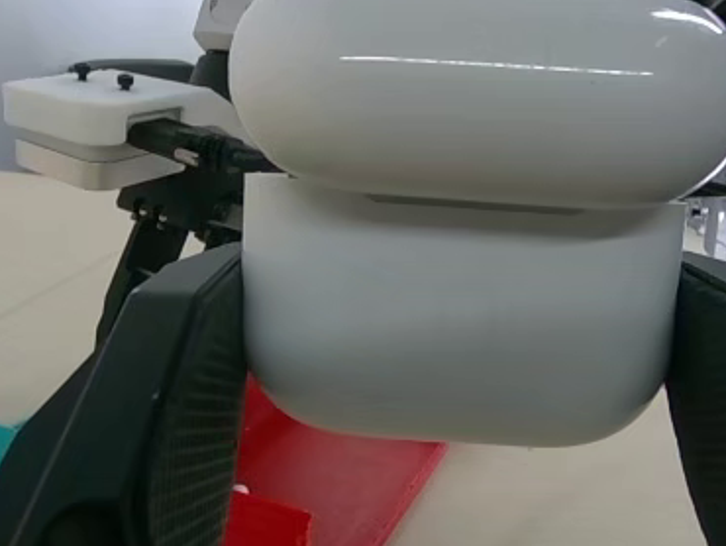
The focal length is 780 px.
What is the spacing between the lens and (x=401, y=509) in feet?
0.968

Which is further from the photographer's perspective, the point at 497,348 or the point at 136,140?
the point at 136,140

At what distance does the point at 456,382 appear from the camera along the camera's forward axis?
0.086 m

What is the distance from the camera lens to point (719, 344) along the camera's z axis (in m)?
0.079

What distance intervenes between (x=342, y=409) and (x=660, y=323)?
0.037 metres

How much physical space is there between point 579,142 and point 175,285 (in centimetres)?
4.4

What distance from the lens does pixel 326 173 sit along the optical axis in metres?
0.079

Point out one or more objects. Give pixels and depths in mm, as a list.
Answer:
- case (489, 260): 84 mm

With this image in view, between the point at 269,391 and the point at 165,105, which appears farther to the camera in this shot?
the point at 165,105

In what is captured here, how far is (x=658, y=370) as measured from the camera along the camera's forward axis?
8.6 cm

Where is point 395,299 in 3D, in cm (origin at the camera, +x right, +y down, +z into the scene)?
(0.4, 0.3, 8.5)

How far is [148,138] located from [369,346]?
0.513 ft

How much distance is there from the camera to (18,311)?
487mm

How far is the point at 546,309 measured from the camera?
0.084m

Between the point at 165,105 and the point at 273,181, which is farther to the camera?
the point at 165,105

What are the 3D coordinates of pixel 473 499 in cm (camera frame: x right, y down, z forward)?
(4.4, 8.9, 31.0)

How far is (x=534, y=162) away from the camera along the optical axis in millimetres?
75
